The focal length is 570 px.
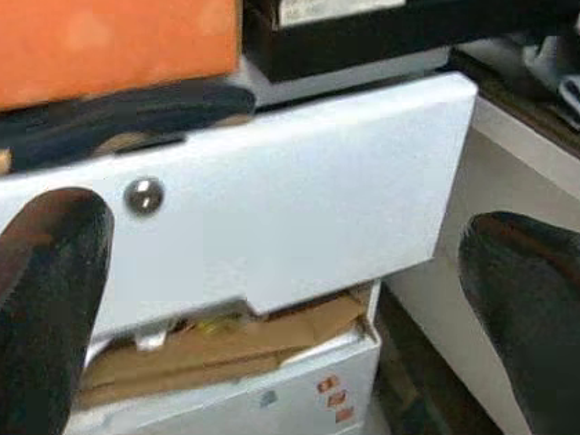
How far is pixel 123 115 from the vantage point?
0.859 feet

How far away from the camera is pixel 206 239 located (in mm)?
316

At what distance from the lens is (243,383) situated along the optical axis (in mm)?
483

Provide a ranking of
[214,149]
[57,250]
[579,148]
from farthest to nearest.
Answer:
[579,148] > [214,149] > [57,250]

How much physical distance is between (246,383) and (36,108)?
1.006 ft

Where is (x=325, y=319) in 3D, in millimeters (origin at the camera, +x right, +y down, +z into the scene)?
(29, 84, 471)

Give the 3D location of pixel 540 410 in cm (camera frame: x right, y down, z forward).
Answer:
(3.5, 2.7, 8.3)

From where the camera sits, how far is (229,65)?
0.274 m

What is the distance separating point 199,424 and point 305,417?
11.3cm

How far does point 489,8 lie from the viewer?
293 millimetres

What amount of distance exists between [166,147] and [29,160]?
0.066 meters

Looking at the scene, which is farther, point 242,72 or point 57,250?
point 242,72

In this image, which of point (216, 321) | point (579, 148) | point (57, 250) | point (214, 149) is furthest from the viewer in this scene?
point (216, 321)

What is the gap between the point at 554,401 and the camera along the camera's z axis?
80 millimetres

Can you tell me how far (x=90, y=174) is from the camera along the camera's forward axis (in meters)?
0.270

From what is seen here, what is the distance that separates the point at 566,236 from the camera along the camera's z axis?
0.083m

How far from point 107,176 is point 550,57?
264 mm

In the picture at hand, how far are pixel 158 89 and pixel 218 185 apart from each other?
6.0cm

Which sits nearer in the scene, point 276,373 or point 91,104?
point 91,104

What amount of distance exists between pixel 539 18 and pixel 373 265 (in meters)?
0.180

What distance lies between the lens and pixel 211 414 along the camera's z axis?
484 millimetres

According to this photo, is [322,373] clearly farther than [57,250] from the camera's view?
Yes

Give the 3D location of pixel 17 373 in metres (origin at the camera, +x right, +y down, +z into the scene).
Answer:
(-0.031, 0.018, 0.064)
